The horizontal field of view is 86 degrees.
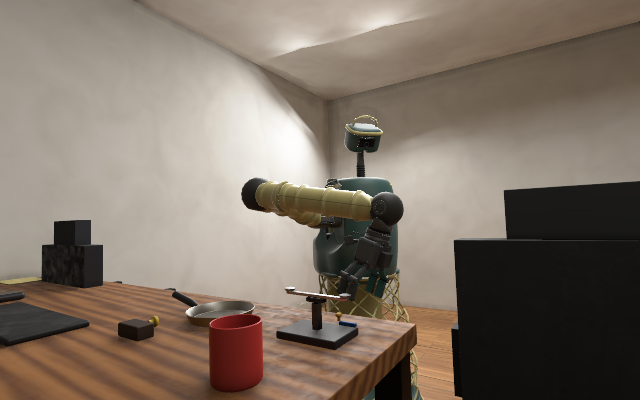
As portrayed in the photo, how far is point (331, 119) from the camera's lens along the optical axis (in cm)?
475.6

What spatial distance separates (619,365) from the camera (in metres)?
0.703

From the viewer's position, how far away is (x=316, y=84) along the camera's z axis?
4220 mm

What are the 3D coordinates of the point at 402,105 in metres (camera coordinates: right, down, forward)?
(1.004, -1.150, 4.206)

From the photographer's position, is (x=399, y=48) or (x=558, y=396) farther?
(x=399, y=48)

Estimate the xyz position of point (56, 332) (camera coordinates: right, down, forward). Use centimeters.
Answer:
(-67.2, 33.8, 88.1)

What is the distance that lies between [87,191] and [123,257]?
0.497 m

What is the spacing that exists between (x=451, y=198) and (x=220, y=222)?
2.490m

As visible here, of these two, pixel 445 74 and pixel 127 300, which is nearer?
pixel 127 300

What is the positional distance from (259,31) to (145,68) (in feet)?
3.312

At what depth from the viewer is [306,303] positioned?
13.258 feet

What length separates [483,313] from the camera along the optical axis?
0.842 m

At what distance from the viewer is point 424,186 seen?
402.8 centimetres

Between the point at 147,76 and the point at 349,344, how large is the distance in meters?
2.608

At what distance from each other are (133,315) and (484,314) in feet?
3.263

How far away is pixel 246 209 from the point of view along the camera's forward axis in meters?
3.375

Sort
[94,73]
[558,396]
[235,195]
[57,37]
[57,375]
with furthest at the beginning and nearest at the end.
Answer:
1. [235,195]
2. [94,73]
3. [57,37]
4. [558,396]
5. [57,375]

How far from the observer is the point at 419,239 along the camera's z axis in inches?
159.04

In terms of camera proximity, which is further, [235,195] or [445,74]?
[445,74]

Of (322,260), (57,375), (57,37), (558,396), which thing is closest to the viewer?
(57,375)

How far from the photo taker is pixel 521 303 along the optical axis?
79.9 centimetres

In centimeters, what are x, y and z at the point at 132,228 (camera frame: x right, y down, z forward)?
(-132.1, 20.1, 243.5)

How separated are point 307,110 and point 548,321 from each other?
154.35 inches
